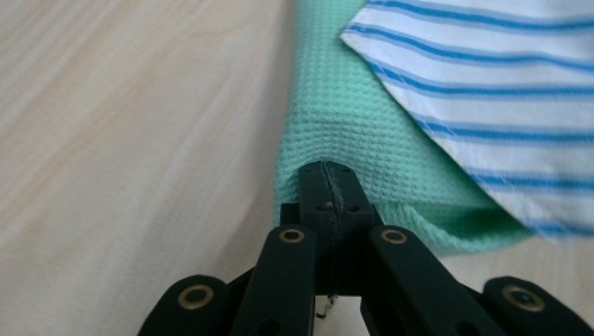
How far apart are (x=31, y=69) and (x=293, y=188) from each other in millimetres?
117

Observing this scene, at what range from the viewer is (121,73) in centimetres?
12.3

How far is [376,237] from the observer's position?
0.230 feet

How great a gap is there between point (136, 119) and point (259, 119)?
4.8 cm

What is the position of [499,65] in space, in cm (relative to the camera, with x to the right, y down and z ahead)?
(7.7, -3.9, 11.5)

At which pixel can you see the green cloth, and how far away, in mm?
[350, 140], 96 mm

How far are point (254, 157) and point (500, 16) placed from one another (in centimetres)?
13.0

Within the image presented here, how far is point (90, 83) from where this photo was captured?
12.1 cm

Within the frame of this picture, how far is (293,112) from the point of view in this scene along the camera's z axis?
9.6cm

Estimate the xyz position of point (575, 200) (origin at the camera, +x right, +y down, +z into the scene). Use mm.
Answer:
(108, 13, 117)

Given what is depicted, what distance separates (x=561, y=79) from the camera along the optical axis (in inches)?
4.43

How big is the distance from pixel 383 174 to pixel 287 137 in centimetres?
3.2

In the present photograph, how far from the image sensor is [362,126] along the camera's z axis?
0.311 ft

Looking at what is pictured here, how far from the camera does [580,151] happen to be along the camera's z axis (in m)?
0.119

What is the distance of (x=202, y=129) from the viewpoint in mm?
119
